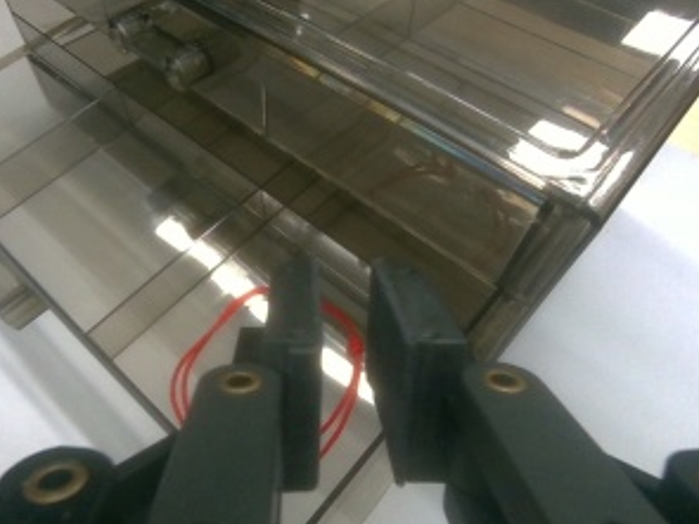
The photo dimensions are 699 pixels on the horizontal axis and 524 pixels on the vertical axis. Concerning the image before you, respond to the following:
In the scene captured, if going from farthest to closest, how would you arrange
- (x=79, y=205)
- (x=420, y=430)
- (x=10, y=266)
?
(x=79, y=205)
(x=10, y=266)
(x=420, y=430)

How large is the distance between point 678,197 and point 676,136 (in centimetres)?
7.8

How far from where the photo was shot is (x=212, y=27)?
0.129m

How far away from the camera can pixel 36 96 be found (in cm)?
22.1

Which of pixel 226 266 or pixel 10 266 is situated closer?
pixel 10 266

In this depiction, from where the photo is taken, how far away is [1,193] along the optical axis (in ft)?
0.681

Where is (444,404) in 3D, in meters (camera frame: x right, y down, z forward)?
(0.013, 0.020, 0.073)

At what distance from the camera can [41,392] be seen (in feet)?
0.545

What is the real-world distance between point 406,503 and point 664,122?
0.405ft

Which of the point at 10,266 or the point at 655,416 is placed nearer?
the point at 10,266

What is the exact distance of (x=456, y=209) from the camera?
0.110 meters

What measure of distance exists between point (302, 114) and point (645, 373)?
0.510 feet

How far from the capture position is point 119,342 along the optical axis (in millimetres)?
178

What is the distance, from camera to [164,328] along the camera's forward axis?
183mm

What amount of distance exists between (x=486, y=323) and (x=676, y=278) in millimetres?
148

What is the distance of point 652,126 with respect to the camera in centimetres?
10.2

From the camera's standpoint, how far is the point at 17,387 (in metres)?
0.166

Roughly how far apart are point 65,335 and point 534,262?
16.0cm

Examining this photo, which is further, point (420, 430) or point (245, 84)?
point (245, 84)

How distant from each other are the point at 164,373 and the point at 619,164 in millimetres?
148

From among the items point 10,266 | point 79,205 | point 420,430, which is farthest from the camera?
point 79,205

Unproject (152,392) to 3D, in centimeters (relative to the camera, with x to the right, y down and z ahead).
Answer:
(-6.7, 4.5, 17.0)

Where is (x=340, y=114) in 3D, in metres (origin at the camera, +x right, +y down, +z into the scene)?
(-0.002, -0.033, 0.116)
